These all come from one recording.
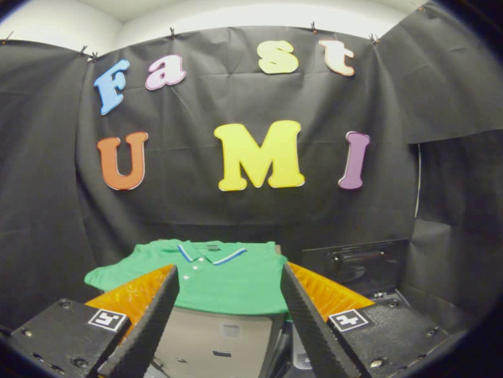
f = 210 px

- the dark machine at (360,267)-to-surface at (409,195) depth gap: 27.8 cm.
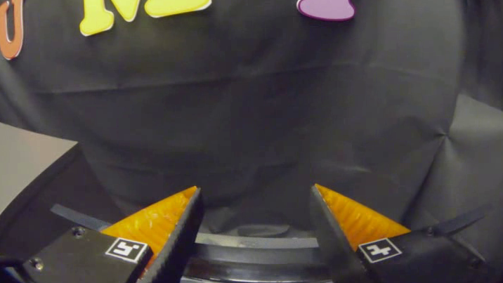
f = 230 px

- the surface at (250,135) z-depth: 62.2 cm.
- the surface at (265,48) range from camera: 46.5 cm.
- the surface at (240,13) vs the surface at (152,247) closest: The surface at (152,247).
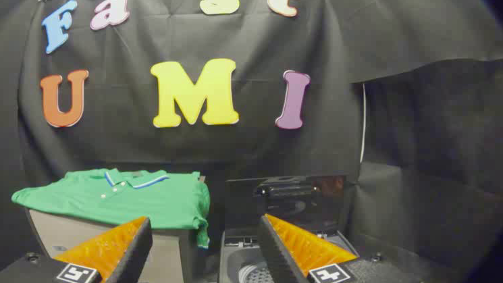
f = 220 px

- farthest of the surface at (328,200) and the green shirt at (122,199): The surface at (328,200).
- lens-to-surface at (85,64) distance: 71.2 cm.
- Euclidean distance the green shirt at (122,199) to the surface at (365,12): 117.2 cm.
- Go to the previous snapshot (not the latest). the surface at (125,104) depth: 55.1 cm.
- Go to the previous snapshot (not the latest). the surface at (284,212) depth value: 84.5 cm.
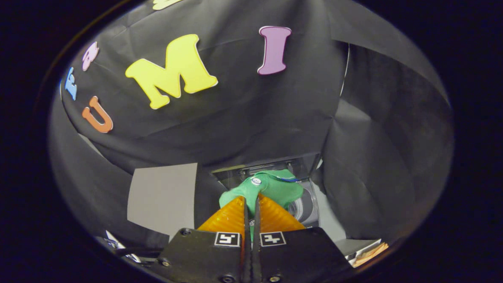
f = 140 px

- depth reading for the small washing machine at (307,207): 49.1 cm.
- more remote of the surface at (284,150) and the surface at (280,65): The surface at (284,150).
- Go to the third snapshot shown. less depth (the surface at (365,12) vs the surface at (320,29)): The surface at (365,12).
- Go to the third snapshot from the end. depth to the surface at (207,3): 37.4 cm.
